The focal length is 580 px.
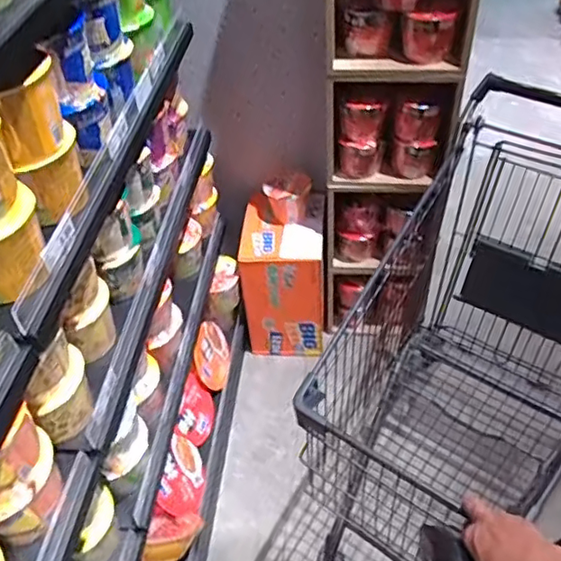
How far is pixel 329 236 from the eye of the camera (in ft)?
5.271

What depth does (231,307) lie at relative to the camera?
5.407ft

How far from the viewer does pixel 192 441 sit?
1.434 meters

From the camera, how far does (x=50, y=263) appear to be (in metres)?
0.746

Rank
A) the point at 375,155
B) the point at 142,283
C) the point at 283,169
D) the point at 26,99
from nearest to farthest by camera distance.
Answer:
the point at 26,99 < the point at 142,283 < the point at 375,155 < the point at 283,169

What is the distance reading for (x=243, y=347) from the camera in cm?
172.2

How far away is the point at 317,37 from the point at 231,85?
0.271 m

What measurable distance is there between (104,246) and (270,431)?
2.799 feet

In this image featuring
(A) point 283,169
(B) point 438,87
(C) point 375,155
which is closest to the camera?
(B) point 438,87

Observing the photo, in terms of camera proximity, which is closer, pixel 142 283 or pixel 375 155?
pixel 142 283

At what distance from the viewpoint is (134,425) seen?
3.585ft

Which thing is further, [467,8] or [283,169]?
[283,169]

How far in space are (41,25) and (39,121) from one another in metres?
0.124

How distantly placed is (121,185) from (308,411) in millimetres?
471

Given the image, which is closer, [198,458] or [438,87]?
[438,87]

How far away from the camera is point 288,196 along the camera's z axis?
155.0 centimetres

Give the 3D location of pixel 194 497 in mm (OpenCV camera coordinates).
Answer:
(-199, 501, 1350)

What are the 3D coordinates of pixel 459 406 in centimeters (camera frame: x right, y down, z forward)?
(37.5, 26.3, 122.3)

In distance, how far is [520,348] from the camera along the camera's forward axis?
1228mm

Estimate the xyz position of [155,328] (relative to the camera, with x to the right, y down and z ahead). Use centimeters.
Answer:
(-26.4, 10.2, 123.3)

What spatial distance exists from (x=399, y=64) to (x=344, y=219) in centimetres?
47.2

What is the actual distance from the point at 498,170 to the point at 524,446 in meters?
0.542

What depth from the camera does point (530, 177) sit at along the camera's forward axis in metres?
1.110
